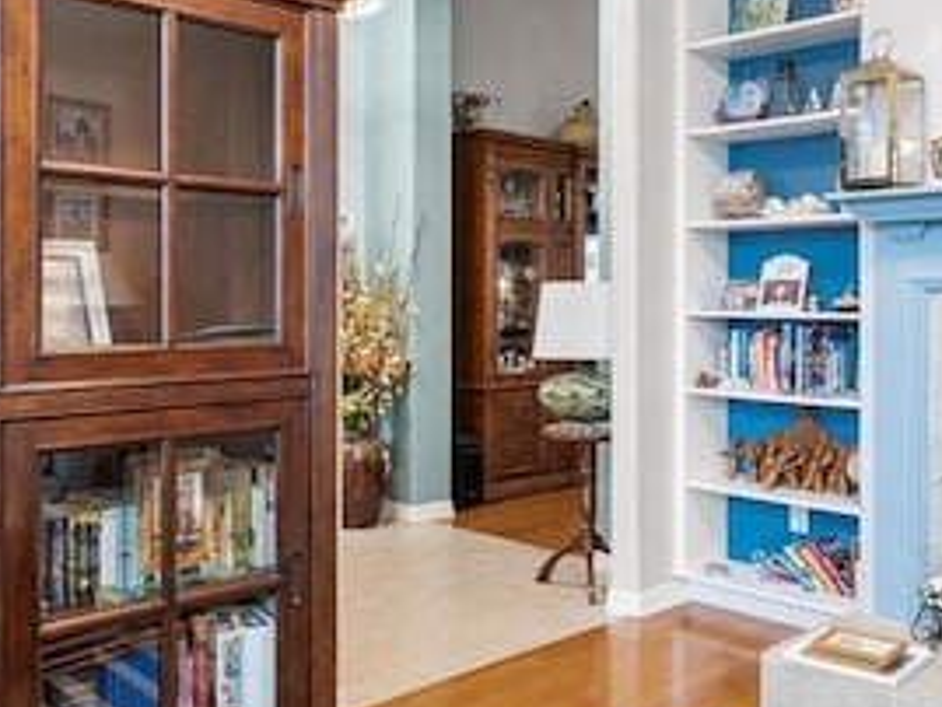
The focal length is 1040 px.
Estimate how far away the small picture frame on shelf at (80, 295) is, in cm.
217.6
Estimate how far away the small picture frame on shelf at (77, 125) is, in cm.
217.6
